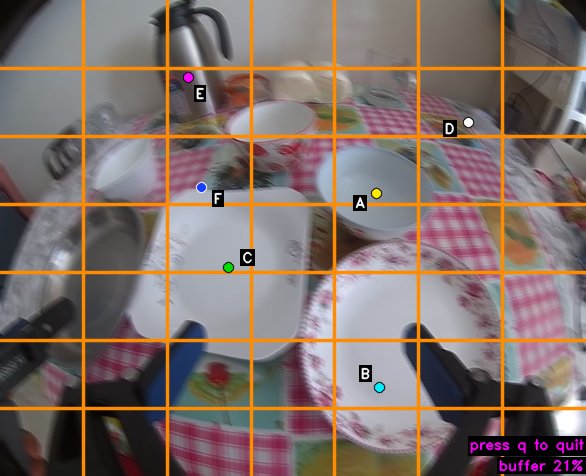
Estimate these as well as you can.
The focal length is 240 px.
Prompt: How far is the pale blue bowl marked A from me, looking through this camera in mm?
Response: 239 mm

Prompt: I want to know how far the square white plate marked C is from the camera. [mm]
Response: 225 mm

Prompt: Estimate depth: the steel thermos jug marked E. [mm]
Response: 352 mm

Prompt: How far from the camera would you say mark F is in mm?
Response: 305 mm

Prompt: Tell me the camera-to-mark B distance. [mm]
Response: 154 mm

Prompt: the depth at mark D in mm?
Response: 385 mm

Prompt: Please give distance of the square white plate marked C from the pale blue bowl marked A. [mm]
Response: 169 mm

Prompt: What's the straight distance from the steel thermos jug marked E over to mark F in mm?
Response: 260 mm

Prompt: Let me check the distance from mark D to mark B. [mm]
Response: 556 mm

